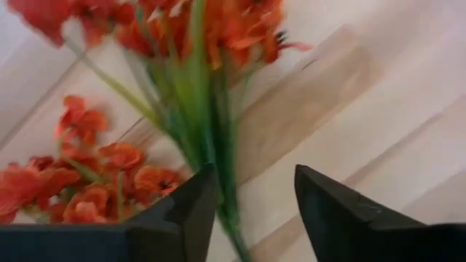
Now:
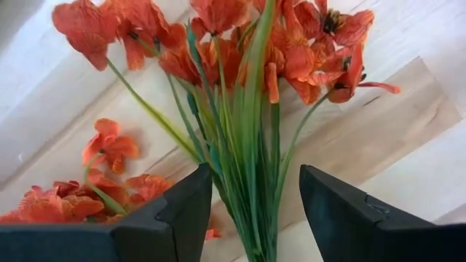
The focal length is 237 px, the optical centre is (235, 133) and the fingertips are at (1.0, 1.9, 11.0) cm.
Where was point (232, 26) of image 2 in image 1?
[179, 1]
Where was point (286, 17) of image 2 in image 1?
out of view
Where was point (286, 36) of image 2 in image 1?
[220, 7]
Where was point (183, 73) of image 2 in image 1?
[138, 48]
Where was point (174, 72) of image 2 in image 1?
[130, 47]
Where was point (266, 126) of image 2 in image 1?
[218, 92]
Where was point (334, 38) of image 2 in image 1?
[262, 7]
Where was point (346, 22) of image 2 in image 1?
out of view
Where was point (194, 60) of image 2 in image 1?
[145, 35]
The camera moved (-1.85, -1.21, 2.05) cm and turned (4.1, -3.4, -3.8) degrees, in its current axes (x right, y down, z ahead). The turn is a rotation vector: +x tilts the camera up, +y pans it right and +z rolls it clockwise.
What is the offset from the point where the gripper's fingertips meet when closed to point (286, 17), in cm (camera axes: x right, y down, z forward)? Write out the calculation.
Same point in image 1: out of view, so can't triangulate
Depth by eye ≈ 10.7 cm
Right of the camera = (x - centre x) × depth / focal length = (286 - 235) × 10.7 / 237 = 2.3 cm
Down from the camera = (y - centre y) × depth / focal length = (17 - 133) × 10.7 / 237 = -5.2 cm
From the fingertips = (right, down, depth) - fingertips = (2.3, -5.2, 10.7) - (1.0, 1.9, 11.0) = (1.3, -7.1, -0.3) cm
If I closed now, would that point be between the fingertips? no
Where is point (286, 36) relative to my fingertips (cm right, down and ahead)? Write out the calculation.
Same point in image 1: (220, 7)
Lens distortion: small
Without the rotation = (220, 7) rotated by (-4.1, 3.4, 3.8) degrees = (242, 28)
Disparity in x = 242 - 286 = -44 px
Pixels from centre = 242 - 235 = 7 px
Depth = (focal length × move right - pixels from centre × move ahead) / disparity = (237 × (-1.85) - 7 × 2.05) / (-44) = (-438.45 - 14.35) / (-44) = -452.8 / (-44) = 10.3 cm
Right of the camera = (x - centre x) × depth / focal length = (286 - 235) × 10.3 / 237 = 2.2 cm
Down from the camera = (y - centre y) × depth / focal length = (36 - 133) × 10.3 / 237 = -4.2 cm
From the fingertips = (right, down, depth) - fingertips = (2.2, -4.2, 10.3) - (1.0, 1.9, 11.0) = (1.2, -6.1, -0.7) cm
If I closed now, would that point be between the fingertips? no
